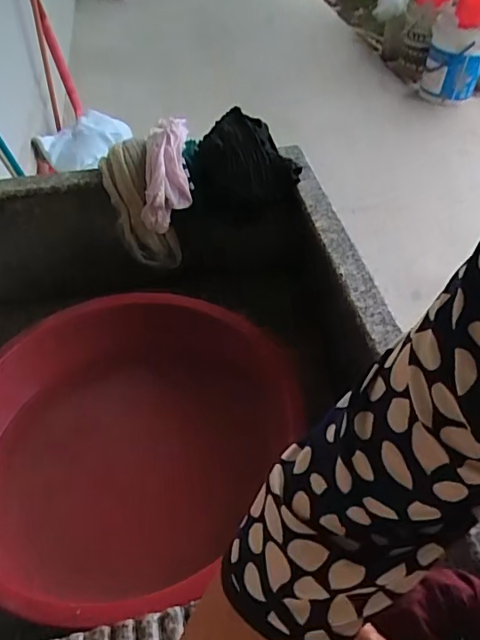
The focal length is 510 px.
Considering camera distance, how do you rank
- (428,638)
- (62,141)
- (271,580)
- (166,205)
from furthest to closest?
(62,141) > (166,205) > (428,638) > (271,580)

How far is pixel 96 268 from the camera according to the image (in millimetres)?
842

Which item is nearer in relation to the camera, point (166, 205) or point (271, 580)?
point (271, 580)

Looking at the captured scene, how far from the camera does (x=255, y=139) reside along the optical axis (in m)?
0.69

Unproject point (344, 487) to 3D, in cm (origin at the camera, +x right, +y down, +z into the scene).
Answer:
(5.0, 8.1, 24.7)

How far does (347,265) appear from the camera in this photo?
572mm

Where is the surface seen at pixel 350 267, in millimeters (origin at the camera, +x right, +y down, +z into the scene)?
(122, -59, 569)

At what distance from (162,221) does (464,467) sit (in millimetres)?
522

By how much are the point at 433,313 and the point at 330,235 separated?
1.299ft

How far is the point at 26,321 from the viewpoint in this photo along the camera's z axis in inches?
34.13

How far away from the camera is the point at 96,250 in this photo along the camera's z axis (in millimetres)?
809

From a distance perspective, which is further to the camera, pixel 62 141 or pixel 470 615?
pixel 62 141

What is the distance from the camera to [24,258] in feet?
2.57

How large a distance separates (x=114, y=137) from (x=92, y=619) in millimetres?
1491

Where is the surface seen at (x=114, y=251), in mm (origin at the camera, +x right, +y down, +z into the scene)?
(-200, -110, 819)

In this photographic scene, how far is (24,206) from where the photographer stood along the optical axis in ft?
2.29

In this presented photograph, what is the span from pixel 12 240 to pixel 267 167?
38.4 centimetres

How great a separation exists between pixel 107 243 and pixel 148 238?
0.13 meters

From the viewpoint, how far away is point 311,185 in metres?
0.68

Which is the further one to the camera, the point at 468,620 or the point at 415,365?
the point at 468,620

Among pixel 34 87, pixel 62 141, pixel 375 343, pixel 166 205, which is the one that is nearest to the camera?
pixel 375 343

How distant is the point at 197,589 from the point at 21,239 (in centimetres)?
55.0

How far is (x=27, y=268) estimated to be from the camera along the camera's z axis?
80.2 cm
